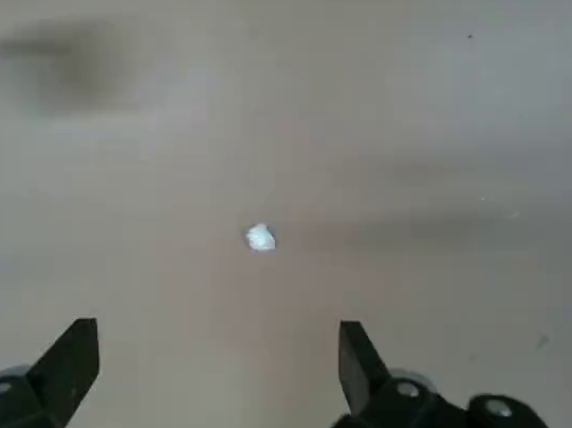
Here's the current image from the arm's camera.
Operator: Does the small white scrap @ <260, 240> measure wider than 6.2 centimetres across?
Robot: No
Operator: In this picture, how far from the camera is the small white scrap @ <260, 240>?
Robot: It's 0.52 metres away.
